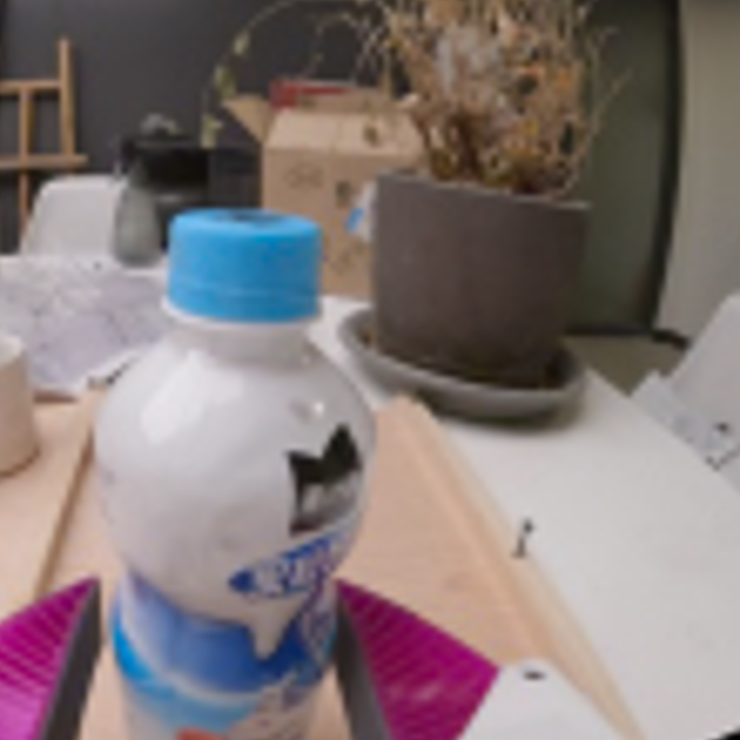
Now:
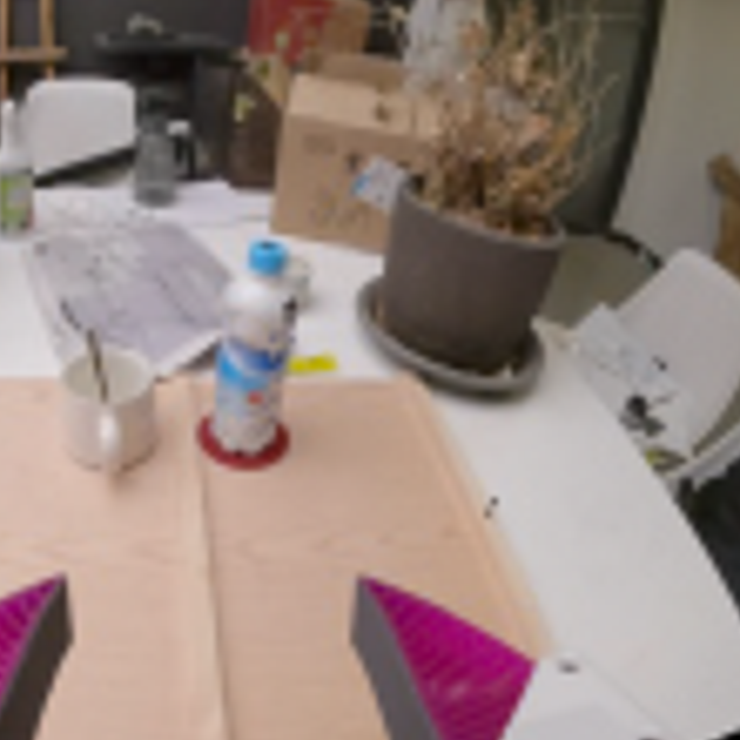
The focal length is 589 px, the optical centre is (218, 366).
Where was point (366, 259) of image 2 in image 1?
[367, 306]
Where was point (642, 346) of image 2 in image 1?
[700, 414]
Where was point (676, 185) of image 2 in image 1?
[715, 268]
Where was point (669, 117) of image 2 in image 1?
[702, 198]
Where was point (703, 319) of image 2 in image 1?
out of view
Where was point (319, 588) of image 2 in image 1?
hidden
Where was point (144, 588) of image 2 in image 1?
out of view
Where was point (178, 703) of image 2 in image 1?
out of view
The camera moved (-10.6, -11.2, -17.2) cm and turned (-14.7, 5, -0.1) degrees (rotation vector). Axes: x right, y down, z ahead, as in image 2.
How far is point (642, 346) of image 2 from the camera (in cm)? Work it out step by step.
Match in image 1: (700, 414)
Lens distortion: too large to triangulate
Depth ≈ 129.3 cm
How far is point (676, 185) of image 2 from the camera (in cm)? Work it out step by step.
Match in image 1: (715, 268)
Lens distortion: too large to triangulate
Depth ≈ 295.1 cm
